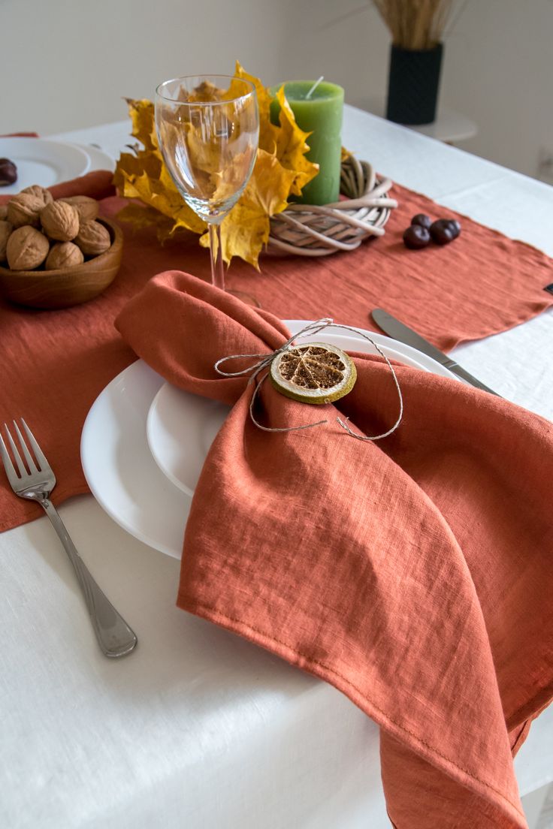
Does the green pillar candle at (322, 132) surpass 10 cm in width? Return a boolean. False
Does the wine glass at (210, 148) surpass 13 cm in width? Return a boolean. False
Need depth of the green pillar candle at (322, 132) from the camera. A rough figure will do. 103 cm
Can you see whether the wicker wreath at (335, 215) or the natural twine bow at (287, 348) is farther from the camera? The wicker wreath
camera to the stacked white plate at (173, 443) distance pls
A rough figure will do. 75 cm
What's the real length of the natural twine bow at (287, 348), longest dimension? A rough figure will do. 13 cm
